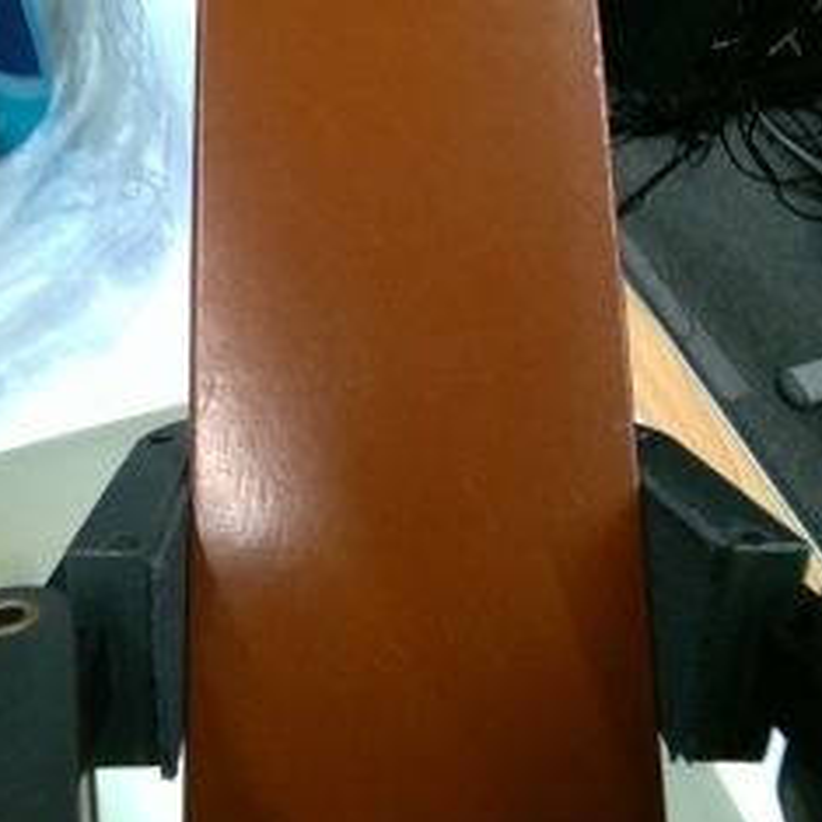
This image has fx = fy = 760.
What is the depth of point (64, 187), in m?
0.27
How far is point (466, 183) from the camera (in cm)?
8.7
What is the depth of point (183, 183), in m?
0.37
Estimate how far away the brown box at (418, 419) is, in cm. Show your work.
Physical span ≈ 4.8 cm
Edge pixels: (194, 419), (631, 419)
Span in pixels = 631 − 194 = 437 px
Depth = focal length × physical span ÷ span in pixels = 760 × 4.8 ÷ 437 = 8.3 cm
